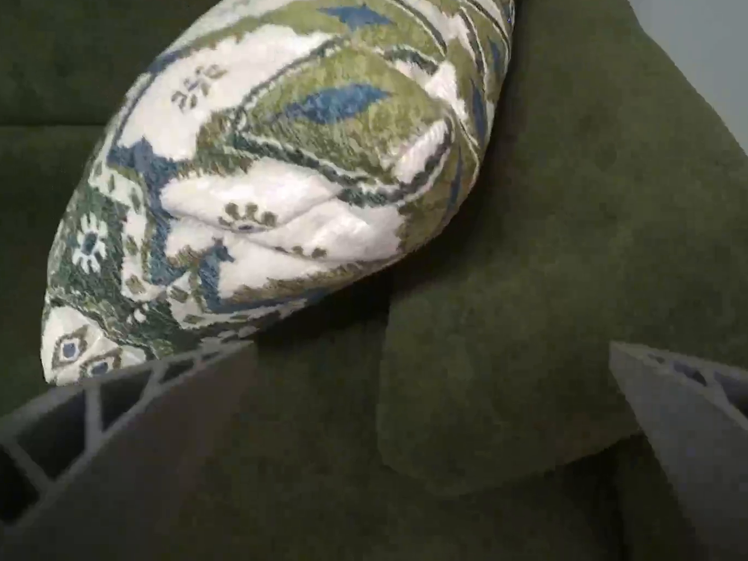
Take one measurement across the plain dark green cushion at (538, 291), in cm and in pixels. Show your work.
Real size ~ 28.6 cm
Endpoints: (378, 426), (729, 132)
Size in the image = sqrt((729 - 378)**2 + (426 - 132)**2) = 458 px
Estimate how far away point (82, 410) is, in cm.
7.0
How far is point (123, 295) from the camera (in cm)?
33.4
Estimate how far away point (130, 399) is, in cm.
7.8
